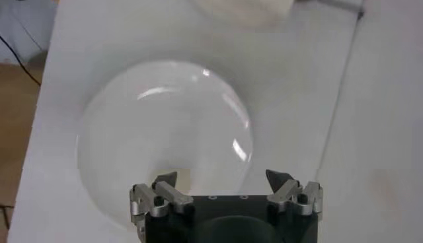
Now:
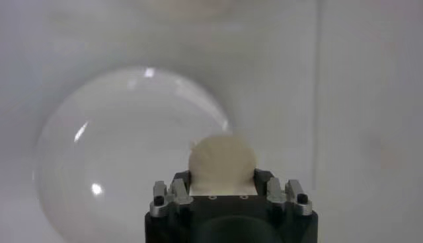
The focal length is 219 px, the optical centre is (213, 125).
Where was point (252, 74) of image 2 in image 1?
[279, 89]
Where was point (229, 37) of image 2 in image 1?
[266, 50]
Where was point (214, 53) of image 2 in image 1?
[249, 62]
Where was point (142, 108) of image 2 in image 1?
[177, 99]
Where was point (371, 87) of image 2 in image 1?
[382, 122]
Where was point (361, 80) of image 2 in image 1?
[375, 114]
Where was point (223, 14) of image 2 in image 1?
[265, 28]
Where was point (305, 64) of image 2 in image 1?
[327, 89]
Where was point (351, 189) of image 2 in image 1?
[343, 211]
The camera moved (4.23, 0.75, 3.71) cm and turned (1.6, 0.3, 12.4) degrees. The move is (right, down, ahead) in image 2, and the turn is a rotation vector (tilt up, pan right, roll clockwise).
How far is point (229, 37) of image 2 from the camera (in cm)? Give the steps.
Same point in image 1: (266, 50)
Lens distortion: small
Without the rotation = (266, 50) rotated by (-1.6, -0.3, -12.4) degrees = (248, 47)
Parallax in x = 248 - 229 = 19 px
Pixels from centre = 248 - 213 = 35 px
Depth = (focal length * move right - pixels from centre * move ahead) / parallax = (219 * 4.23 - 35 * 3.71) / 19 = (926.37 - 129.85) / 19 = 796.52 / 19 = 41.9 cm
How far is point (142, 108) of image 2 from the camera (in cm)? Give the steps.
Same point in image 1: (177, 99)
Lens distortion: small
Without the rotation = (177, 99) rotated by (-1.6, -0.3, -12.4) degrees = (172, 114)
Parallax in x = 172 - 142 = 30 px
Pixels from centre = 172 - 213 = -41 px
Depth = (focal length * move right - pixels from centre * move ahead) / parallax = (219 * 4.23 - (-41) * 3.71) / 30 = (926.37 - (-152.11)) / 30 = 1078.48 / 30 = 35.9 cm
